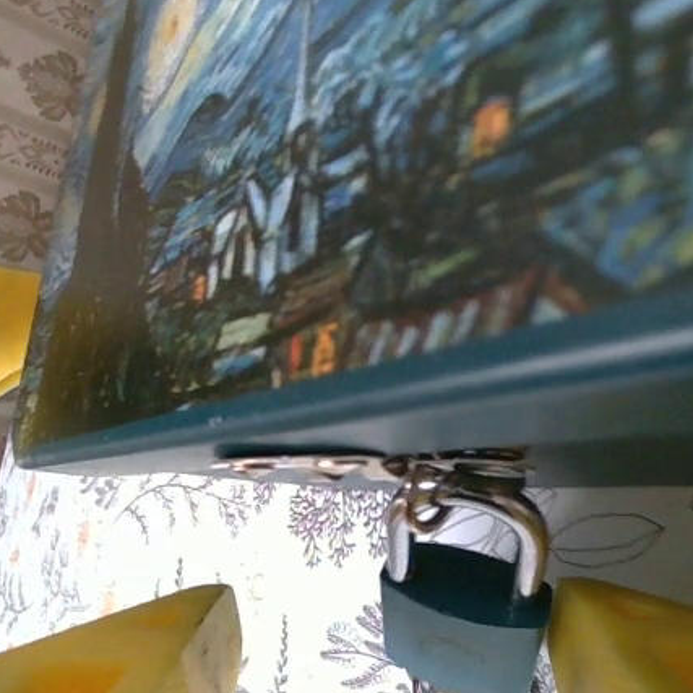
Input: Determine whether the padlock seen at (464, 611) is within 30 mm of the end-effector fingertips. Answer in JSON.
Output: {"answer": true}
